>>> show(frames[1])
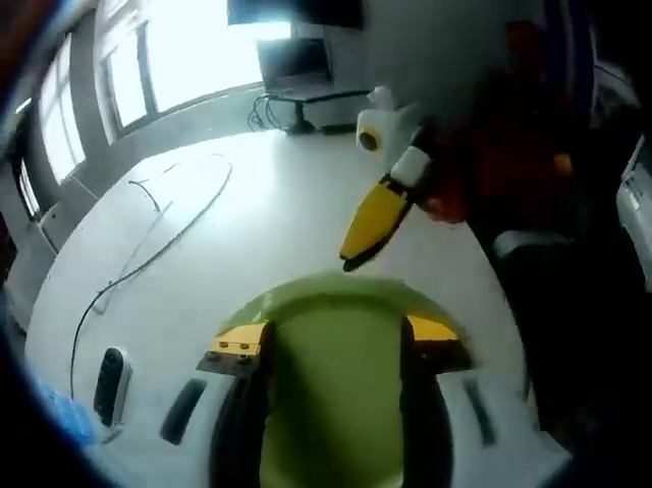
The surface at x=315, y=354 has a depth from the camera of 11 centimeters.
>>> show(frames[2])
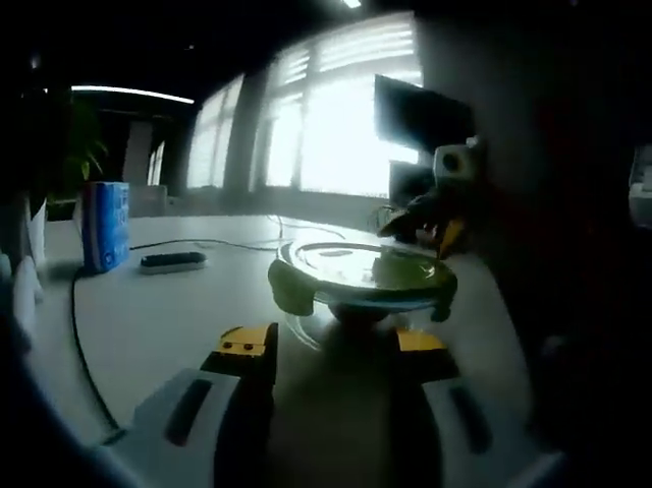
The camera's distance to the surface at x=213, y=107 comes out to 296 centimeters.
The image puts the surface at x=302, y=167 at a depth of 189 centimeters.
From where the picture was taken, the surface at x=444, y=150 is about 25 centimeters away.
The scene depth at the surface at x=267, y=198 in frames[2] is 217 centimeters.
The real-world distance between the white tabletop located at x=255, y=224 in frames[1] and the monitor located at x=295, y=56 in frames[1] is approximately 79 centimeters.
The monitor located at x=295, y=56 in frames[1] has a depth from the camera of 64 centimeters.
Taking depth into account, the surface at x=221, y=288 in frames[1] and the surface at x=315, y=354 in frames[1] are 17 centimeters apart.
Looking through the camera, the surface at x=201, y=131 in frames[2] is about 319 centimeters away.
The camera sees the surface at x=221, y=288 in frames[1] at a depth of 23 centimeters.
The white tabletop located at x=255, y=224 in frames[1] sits 31 centimeters from the camera.
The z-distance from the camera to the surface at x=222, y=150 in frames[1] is 60 centimeters.
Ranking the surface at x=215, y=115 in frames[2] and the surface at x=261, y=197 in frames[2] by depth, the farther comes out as the surface at x=215, y=115 in frames[2].
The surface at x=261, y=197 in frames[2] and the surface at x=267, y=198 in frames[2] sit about 10 centimeters from each other.
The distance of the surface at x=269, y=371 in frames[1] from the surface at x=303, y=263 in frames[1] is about 17 centimeters.
